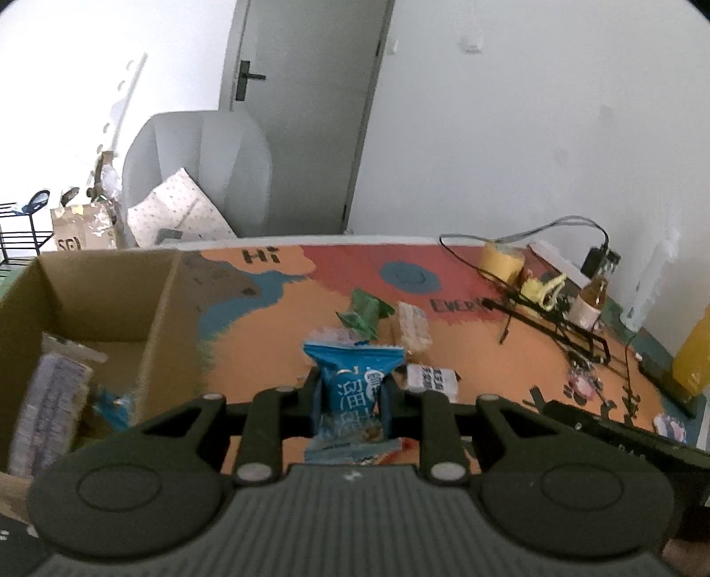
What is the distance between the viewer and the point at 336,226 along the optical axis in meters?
2.183

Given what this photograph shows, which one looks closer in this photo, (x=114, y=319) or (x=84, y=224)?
(x=114, y=319)

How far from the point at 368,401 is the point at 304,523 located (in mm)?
85

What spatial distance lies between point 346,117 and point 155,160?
4.229 feet

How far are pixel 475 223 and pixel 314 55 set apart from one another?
4.281 feet

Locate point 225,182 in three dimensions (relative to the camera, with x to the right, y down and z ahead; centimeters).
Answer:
(-39.1, -35.8, 93.2)

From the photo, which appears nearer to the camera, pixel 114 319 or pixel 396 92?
pixel 114 319

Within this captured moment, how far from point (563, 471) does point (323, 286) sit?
0.388m

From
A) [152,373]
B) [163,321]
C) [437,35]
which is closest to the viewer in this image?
[152,373]

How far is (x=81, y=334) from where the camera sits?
0.244 metres

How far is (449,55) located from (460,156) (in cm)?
48.7

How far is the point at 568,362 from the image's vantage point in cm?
38.4

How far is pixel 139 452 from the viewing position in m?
0.058

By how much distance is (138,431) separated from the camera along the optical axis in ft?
0.220

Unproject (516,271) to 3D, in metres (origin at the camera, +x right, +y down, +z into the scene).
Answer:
(0.287, -0.045, 0.524)

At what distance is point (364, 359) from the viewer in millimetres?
138

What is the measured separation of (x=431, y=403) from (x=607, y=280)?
506 millimetres

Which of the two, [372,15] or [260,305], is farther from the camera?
[372,15]

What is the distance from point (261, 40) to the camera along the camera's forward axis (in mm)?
1319

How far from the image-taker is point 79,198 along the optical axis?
1203 millimetres

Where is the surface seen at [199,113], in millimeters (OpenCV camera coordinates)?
(-494, -594, 867)

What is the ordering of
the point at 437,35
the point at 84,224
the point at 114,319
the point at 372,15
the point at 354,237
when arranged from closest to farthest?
1. the point at 114,319
2. the point at 354,237
3. the point at 437,35
4. the point at 84,224
5. the point at 372,15

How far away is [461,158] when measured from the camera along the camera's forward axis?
1.148 m
